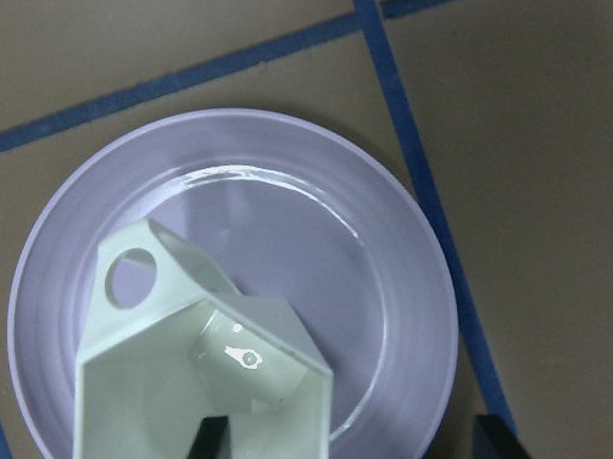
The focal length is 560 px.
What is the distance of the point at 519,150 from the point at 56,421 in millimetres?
249

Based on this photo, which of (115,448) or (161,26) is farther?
(161,26)

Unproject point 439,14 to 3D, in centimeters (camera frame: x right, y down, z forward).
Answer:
(6.2, -10.1, 26.4)

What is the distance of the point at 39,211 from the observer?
0.906ft

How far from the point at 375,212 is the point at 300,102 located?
6.4 cm

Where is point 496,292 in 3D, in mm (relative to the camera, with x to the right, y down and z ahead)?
(90, 30, 266)

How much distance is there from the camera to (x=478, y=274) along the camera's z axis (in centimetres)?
26.6

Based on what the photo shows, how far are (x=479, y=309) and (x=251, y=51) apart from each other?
6.44 inches

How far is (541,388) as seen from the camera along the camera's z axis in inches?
10.49

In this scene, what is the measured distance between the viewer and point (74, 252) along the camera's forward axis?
26.4 centimetres

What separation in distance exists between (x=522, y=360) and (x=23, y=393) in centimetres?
23.0

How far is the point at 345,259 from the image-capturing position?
0.869 feet

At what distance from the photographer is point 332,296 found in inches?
10.48

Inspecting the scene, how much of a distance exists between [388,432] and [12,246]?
201 millimetres

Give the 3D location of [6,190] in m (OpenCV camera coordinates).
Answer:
(-0.146, -0.019, 0.276)

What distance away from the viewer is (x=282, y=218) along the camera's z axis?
0.266 metres

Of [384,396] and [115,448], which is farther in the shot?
[384,396]

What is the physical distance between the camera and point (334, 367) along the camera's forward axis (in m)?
0.267

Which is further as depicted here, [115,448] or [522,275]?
[522,275]

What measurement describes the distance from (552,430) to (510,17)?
0.646 feet

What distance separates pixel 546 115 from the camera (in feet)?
0.864
